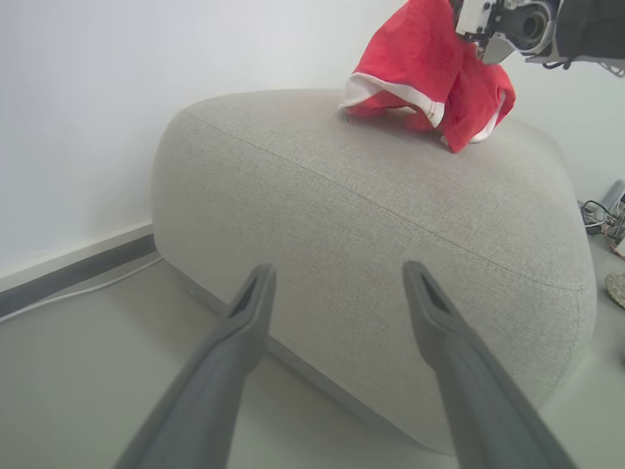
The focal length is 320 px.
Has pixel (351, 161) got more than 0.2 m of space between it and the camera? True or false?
True.
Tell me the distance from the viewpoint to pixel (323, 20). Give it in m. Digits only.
0.757
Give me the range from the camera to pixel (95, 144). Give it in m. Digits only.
0.524
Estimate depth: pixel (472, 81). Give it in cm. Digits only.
36.2
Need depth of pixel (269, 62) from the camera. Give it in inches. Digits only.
27.9
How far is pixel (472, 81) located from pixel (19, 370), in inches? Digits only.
27.2
